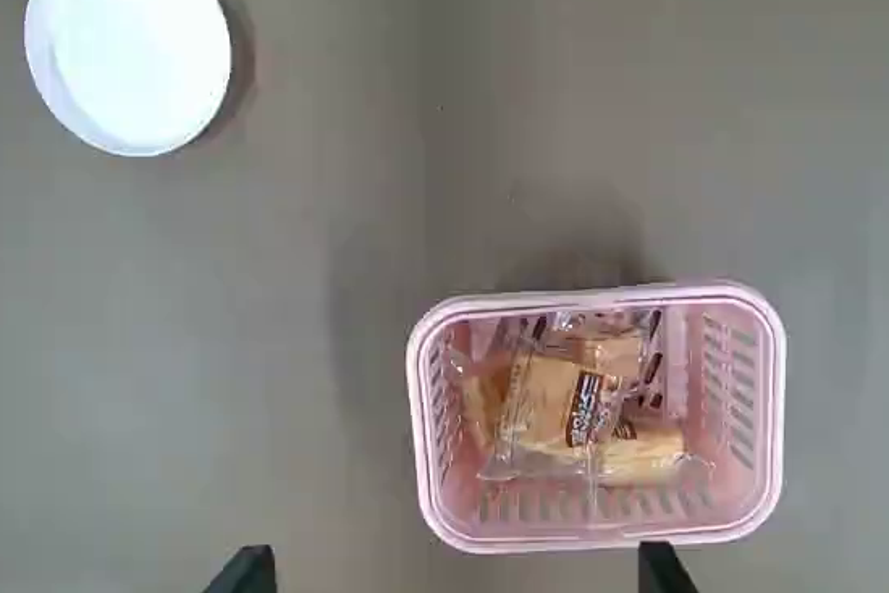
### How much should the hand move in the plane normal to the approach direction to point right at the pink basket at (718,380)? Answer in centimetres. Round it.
Move 20 centimetres to the right and 4 centimetres down.

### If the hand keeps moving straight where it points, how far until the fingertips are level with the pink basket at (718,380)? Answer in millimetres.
Roughly 383 millimetres.

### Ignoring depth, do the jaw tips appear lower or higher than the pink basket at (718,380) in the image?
The jaw tips are lower in the image.

